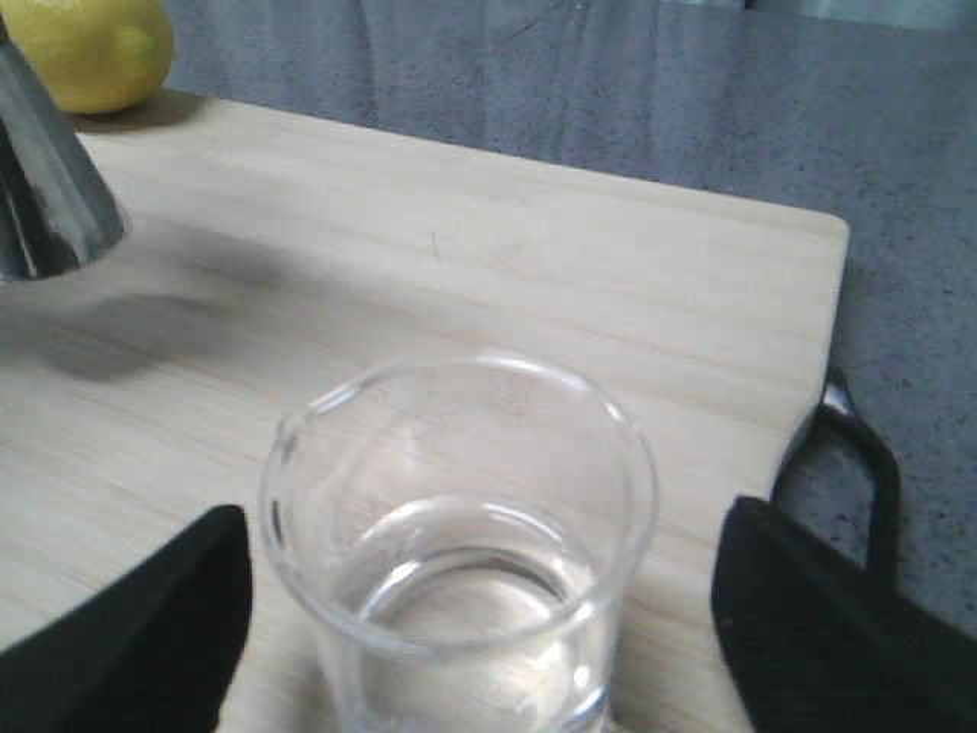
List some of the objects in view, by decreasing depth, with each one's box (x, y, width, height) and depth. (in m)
1. yellow lemon: [0, 0, 174, 113]; 0.297 m
2. wooden cutting board: [0, 92, 847, 641]; 0.243 m
3. shiny metal object: [0, 18, 125, 265]; 0.176 m
4. clear glass cup: [261, 353, 397, 380]; 0.155 m

